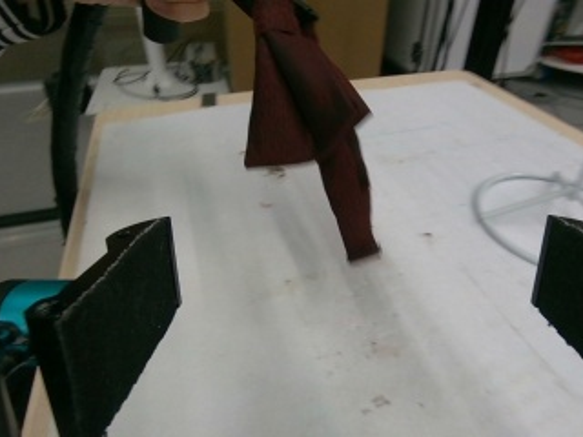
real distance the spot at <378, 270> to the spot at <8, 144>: 2481 millimeters
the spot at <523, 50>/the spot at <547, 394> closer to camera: the spot at <547, 394>
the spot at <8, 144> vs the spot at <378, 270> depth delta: 1884 millimeters
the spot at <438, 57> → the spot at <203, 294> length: 1182 millimeters
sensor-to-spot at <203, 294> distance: 268 millimeters
